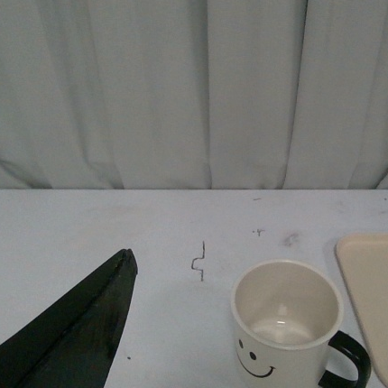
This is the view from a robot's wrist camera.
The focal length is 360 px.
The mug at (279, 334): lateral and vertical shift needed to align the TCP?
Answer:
Pointing the fingers straight at the mug at (279, 334) calls for a shift of 29mm right and 255mm down.
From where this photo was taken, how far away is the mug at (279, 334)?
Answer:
The camera is separated from the mug at (279, 334) by 369mm.
